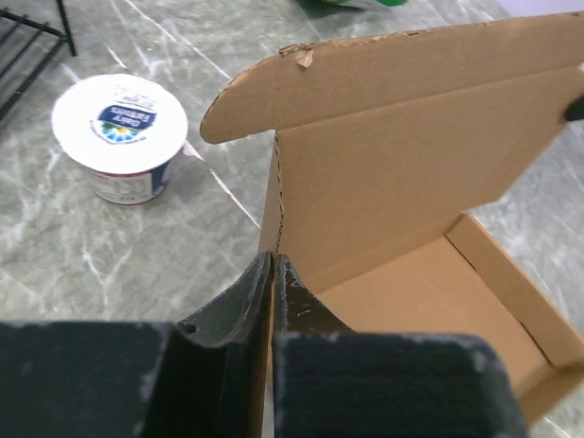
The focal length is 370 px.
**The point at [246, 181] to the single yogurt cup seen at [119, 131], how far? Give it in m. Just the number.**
0.108

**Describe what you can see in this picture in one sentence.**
An open cardboard box sits in front of a black gripper on a grey marbled surface, with a white tub, part of a black wire rack and a green item nearby.

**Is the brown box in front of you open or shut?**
The brown box is open, with its lid raised.

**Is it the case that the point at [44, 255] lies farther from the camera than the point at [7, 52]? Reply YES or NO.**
NO

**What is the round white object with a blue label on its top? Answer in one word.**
Tub

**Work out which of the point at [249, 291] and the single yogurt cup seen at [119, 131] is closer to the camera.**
point at [249, 291]

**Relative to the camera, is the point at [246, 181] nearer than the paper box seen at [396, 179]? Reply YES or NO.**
NO

